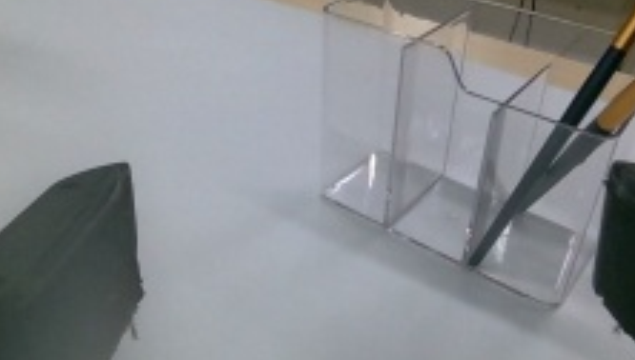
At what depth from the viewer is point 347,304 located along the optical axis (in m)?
0.264

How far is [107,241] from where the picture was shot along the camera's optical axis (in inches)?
2.95

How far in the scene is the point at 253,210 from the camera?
31.3 centimetres

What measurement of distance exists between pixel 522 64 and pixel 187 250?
0.175m

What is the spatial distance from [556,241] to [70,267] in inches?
8.46

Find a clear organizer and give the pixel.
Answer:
(453, 138)

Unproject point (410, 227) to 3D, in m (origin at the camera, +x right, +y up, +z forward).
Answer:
(0.043, -0.022, 0.292)

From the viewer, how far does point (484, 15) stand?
28.1cm

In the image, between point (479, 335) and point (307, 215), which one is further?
point (307, 215)

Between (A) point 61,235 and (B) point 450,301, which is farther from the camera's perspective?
(B) point 450,301

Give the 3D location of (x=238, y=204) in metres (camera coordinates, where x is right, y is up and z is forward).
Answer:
(-0.040, -0.012, 0.317)

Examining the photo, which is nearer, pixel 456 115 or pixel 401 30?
pixel 456 115

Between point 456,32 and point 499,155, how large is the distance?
68 millimetres

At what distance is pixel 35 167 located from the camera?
1.112 feet

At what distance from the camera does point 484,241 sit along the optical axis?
0.266m

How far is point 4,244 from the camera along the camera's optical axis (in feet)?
0.219

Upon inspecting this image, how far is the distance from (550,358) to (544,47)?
0.131m

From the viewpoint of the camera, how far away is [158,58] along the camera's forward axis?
0.455 m
